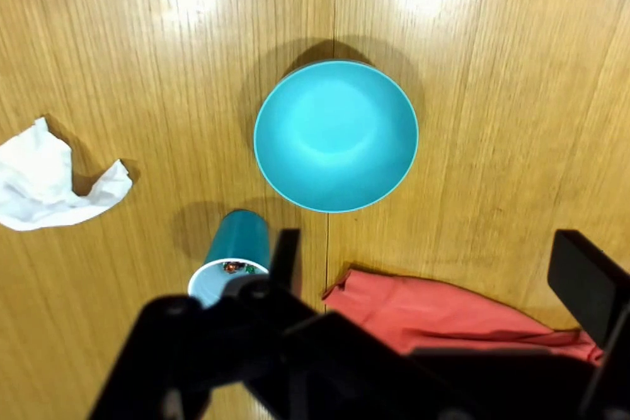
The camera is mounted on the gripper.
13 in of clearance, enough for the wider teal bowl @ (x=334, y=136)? yep
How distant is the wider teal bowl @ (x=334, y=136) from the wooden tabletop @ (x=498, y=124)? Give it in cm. Best guess: 20.7 cm.
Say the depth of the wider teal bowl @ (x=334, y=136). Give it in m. 0.557 m.
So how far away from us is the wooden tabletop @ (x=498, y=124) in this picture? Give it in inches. Around 22.8 in.
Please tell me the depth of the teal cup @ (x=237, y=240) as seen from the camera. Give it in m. It's 0.549 m away.
